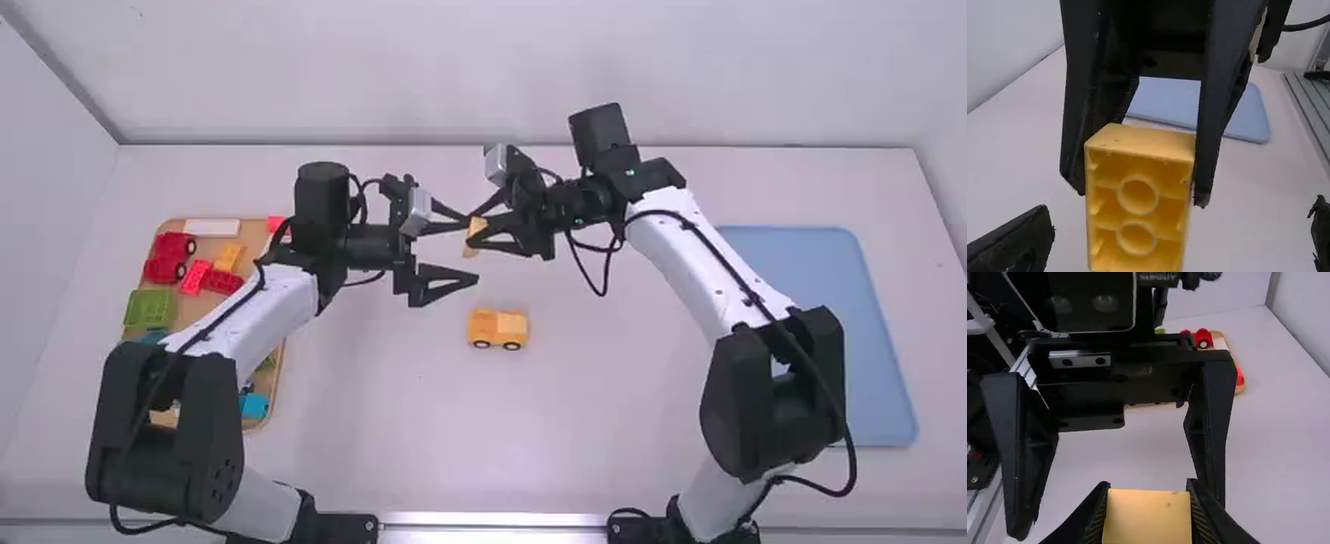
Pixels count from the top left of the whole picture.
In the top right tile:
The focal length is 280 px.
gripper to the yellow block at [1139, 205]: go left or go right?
left
